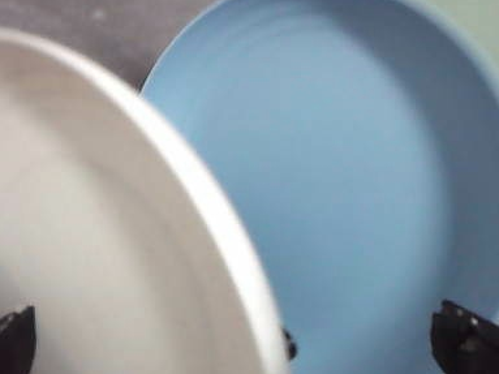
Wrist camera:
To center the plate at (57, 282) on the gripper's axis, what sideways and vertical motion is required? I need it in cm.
6.9 left, then 3.5 down
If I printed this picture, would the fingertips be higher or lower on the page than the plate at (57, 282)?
lower
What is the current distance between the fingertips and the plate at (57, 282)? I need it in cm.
12.1
